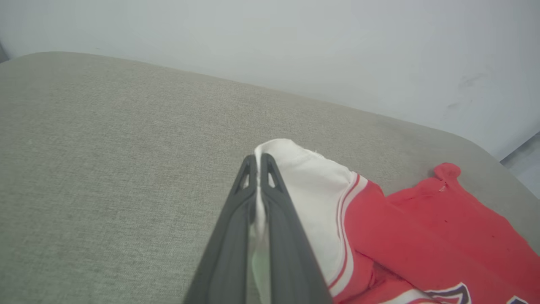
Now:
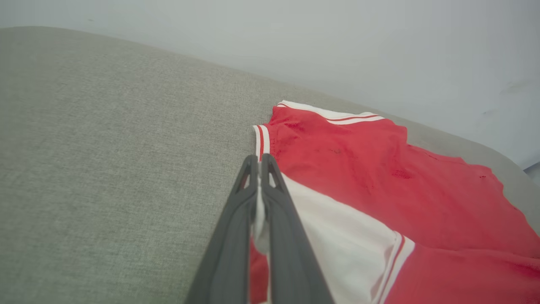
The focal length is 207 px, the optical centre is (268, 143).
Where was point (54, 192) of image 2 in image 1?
[83, 148]
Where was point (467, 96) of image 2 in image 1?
[428, 92]
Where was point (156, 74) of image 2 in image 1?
[155, 79]
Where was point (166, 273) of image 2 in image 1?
[162, 193]
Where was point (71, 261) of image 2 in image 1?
[95, 185]
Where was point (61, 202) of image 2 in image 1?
[88, 153]
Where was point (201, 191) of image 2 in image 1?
[188, 149]
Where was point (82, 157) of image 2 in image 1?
[102, 128]
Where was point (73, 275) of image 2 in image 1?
[97, 192]
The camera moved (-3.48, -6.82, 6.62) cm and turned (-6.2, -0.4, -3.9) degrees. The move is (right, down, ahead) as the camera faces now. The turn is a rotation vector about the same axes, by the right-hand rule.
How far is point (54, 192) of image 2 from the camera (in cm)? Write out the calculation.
Same point in image 1: (83, 148)
Lens distortion: too large to triangulate
Depth by eye ≈ 14.5 cm
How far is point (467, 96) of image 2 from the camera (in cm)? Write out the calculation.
Same point in image 1: (428, 92)
Lens distortion: too large to triangulate
Depth by eye ≈ 57.5 cm
